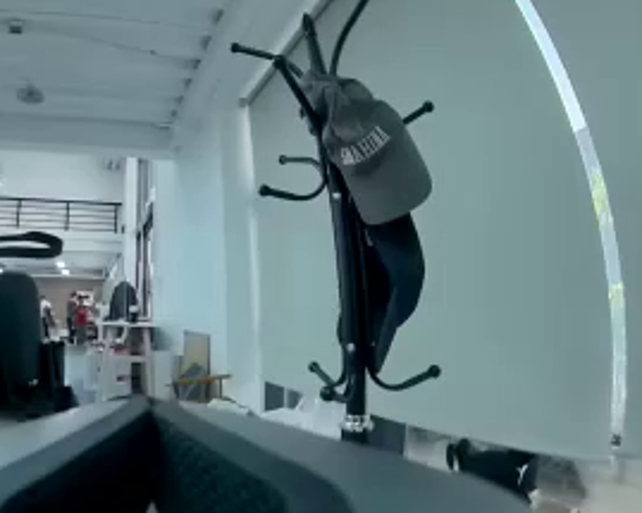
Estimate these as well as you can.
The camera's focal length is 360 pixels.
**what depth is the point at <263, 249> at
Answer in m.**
2.153

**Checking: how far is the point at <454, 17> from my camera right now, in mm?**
1092

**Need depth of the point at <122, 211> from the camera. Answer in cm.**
312.8

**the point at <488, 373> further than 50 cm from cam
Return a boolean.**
True

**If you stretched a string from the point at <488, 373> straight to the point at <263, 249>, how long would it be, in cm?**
141.5

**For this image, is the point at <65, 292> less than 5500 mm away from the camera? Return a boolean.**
True

